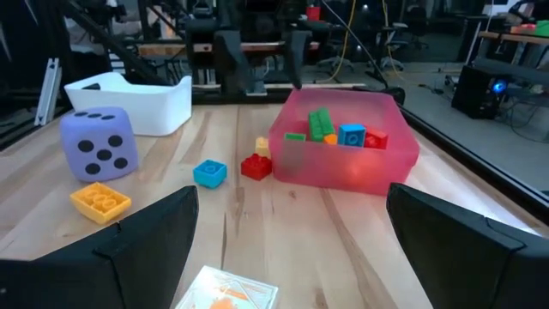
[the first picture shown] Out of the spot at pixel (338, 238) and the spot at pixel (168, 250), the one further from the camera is the spot at pixel (338, 238).
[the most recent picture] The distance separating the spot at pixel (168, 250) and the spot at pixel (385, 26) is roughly 416 cm.
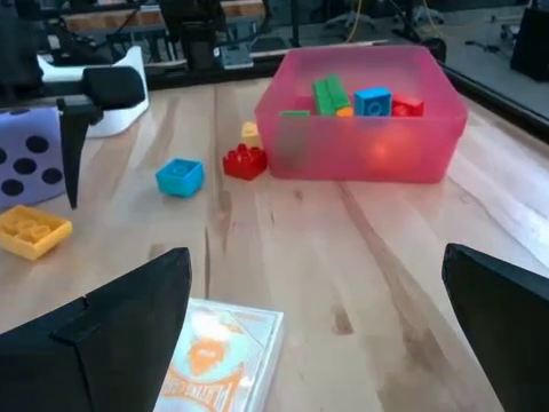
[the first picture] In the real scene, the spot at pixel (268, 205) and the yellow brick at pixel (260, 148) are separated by 12 cm, point to point.
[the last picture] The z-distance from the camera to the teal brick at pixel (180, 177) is 34 cm.
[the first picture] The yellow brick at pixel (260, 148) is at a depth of 43 cm.
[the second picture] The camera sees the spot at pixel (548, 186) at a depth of 32 cm.
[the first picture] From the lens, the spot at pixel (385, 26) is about 359 cm away.
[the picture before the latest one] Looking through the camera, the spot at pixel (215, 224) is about 31 cm away.
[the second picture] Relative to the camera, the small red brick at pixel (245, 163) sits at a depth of 36 cm.
